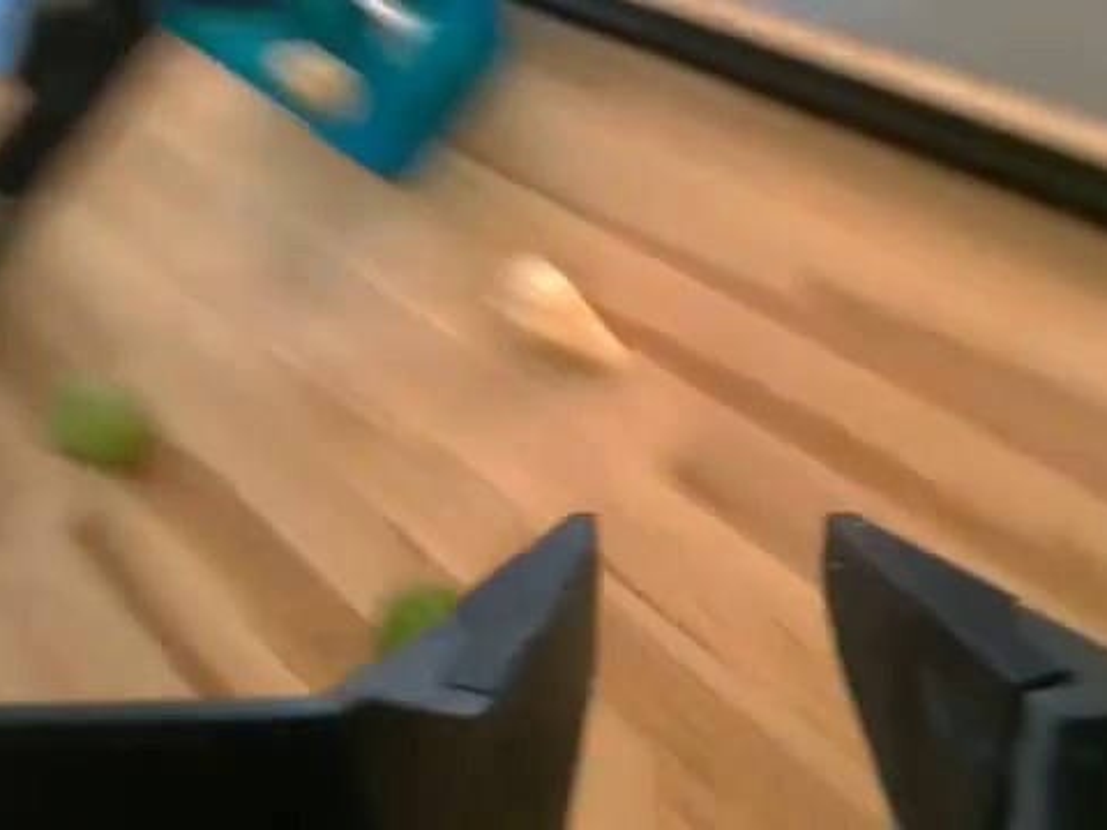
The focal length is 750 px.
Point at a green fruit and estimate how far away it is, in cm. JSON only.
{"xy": [100, 423], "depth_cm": 41.1}
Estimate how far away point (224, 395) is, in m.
0.427
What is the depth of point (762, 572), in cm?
30.7
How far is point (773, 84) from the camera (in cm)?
36.1
